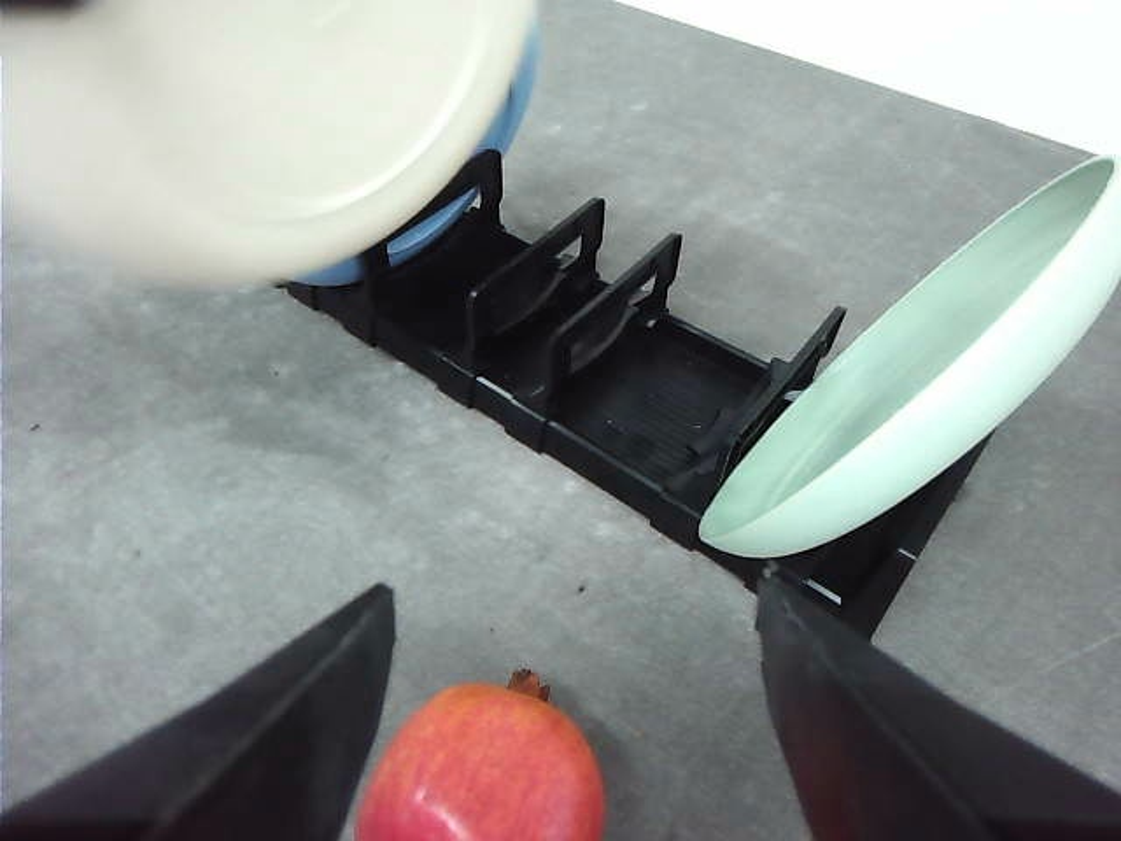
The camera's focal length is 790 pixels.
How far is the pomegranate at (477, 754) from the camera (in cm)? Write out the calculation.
Real size ≈ 6.8 cm
Endpoints: (382, 754), (594, 754)
Apparent size = 594 − 382 = 212 px
Distance from the camera = focal length × real size ÷ apparent size = 790 × 6.8 ÷ 212 = 25.3 cm
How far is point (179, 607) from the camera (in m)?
0.347
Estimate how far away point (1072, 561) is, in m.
0.367
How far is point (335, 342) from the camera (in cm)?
45.6
